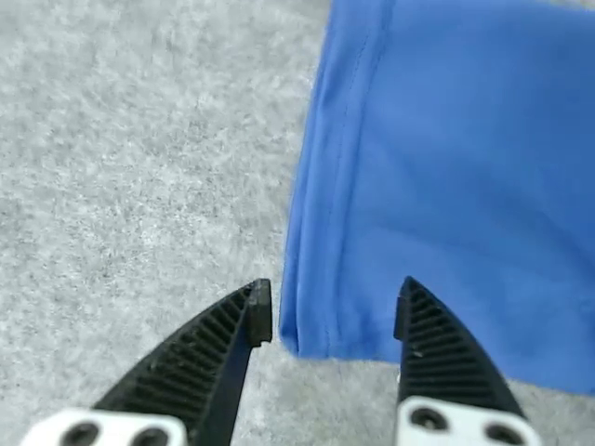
the point at <588, 21> distance from lens (millimeters): 157
estimated 3D distance, the point at <588, 21> to the point at <293, 199> (millimeters): 130
the blue shirt at <465, 167> range from camera (millimeters): 171
the blue shirt at <465, 167> to the grey worktop at <122, 167> straight line (millimeters): 141
the grey worktop at <122, 167> camera depth (millimeters): 177
